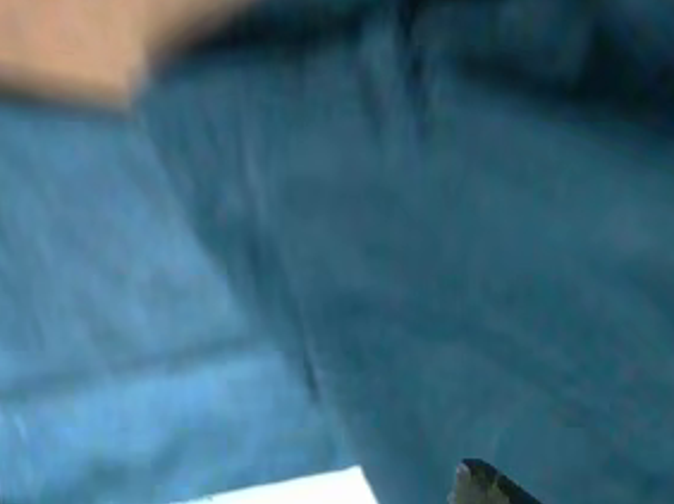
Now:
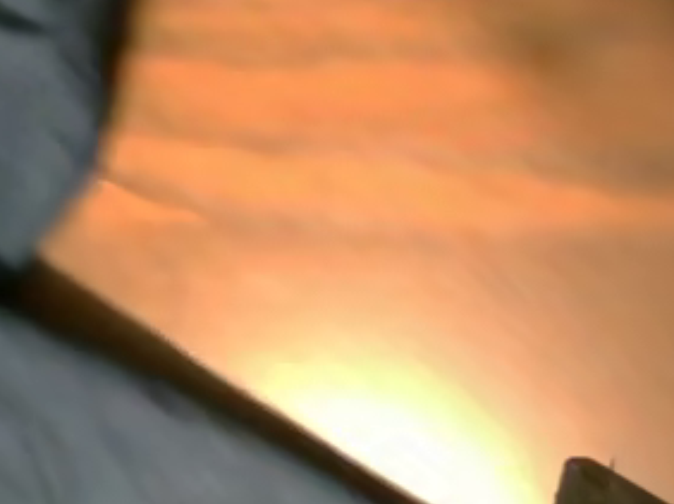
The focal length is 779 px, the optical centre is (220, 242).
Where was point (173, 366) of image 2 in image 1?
[31, 83]
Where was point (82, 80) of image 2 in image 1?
out of view
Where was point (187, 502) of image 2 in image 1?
[71, 176]
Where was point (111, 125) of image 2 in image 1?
out of view
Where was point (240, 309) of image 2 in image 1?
[62, 22]
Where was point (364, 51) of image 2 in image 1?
out of view
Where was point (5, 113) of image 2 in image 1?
out of view
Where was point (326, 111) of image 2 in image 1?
out of view
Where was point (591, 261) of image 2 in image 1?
out of view
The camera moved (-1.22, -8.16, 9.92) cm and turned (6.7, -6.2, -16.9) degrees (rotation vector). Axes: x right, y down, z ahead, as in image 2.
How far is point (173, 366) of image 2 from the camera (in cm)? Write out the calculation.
In image 1: (31, 83)
Lens distortion: small
With the camera's turn undone = (31, 83) rotated by (-6.7, 6.2, 16.9) degrees = (159, 143)
Shift in y = 143 - 366 = -223 px
Pixels from centre = 143 - 242 = -99 px
Depth = (focal length * move down - pixels from centre * move ahead) / shift = (779 * (-8.16) - (-99) * 9.92) / (-223) = (-6356.64 - (-982.08)) / (-223) = -5374.56 / (-223) = 24.1 cm
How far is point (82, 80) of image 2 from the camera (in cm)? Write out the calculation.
In image 1: out of view, so can't triangulate
Depth by eye ~ 24.9 cm
